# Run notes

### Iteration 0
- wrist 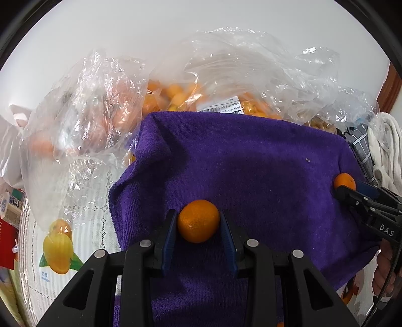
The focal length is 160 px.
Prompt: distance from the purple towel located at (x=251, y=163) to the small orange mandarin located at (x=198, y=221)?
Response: about 10.0cm


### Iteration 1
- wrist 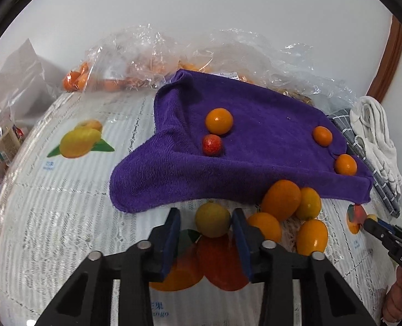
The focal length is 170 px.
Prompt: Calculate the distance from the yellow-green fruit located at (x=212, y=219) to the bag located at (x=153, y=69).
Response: about 23.7cm

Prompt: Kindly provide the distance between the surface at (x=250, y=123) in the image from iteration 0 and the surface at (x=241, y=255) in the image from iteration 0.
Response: about 14.8cm

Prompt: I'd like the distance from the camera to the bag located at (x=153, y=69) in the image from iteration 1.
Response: about 23.1cm

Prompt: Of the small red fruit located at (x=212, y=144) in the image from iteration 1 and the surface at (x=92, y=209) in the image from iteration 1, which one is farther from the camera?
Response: the small red fruit located at (x=212, y=144) in the image from iteration 1

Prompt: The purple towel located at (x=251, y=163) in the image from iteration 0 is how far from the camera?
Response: about 17.0cm

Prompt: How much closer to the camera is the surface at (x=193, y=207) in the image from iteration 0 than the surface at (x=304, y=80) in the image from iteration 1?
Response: 18.2cm

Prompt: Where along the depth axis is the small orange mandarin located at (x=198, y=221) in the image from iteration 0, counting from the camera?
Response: about 10.3cm

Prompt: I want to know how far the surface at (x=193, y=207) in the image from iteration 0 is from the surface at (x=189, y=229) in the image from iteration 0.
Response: about 1.6cm

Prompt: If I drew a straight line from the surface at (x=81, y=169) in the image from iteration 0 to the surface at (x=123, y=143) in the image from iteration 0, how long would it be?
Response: about 7.9cm

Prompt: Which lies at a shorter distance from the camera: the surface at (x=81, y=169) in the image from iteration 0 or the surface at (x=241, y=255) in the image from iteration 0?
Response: the surface at (x=241, y=255) in the image from iteration 0

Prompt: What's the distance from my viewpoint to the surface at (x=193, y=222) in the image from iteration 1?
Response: about 12.8cm

